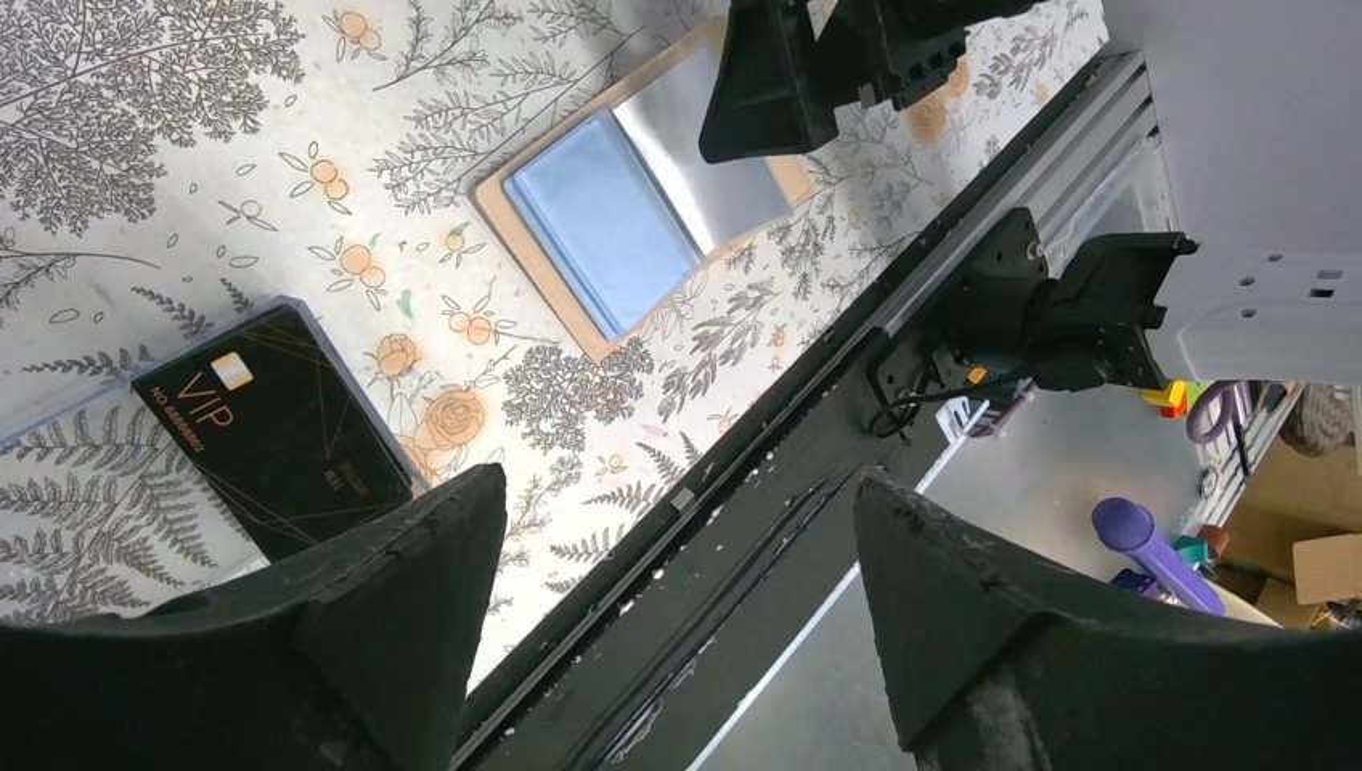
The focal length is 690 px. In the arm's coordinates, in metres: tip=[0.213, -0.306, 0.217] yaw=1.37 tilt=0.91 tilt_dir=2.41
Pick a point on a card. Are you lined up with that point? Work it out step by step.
Card: at (273, 431)
Going straight down, the gripper lands at: (437, 386)
Offset right in the image ≈ -0.069 m
Offset up in the image ≈ -0.008 m
Image right, in the arm's axes = (cos(yaw), sin(yaw)) = (cos(1.37), sin(1.37)) = (0.199, 0.980)
Image up, in the arm's axes = (-sin(yaw), cos(yaw)) = (-0.980, 0.199)
Move = offset right × image right + offset up × image up = -0.069 × (0.199, 0.980) + (-0.008) × (-0.980, 0.199) = (-0.006, -0.069) m
Goal = tip + move = (0.213, -0.306) + (-0.006, -0.069) = (0.207, -0.375) m
Length of the move = √((-0.006)² + (-0.069)²) = 0.069 m
Lined up (within 0.02 m)? 0.069 ≥ 0.02, so no
